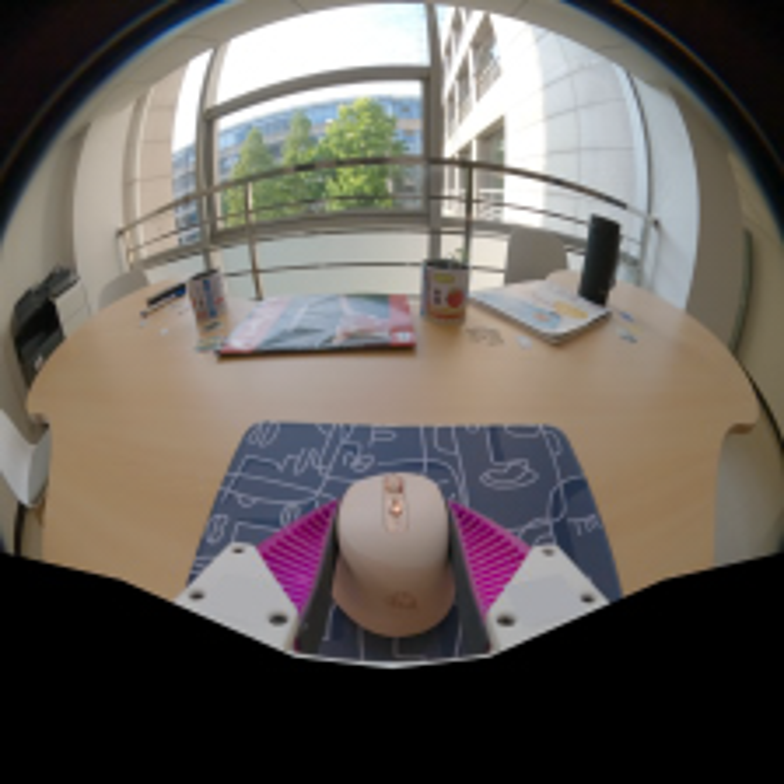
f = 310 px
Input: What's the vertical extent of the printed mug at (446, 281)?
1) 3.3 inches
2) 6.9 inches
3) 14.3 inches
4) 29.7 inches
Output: 1)
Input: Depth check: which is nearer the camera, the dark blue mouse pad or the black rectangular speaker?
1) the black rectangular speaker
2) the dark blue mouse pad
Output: 2)
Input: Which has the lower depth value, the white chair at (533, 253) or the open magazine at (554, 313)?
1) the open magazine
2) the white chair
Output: 1)
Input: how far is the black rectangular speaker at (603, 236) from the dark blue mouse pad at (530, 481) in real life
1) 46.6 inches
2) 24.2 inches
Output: 2)
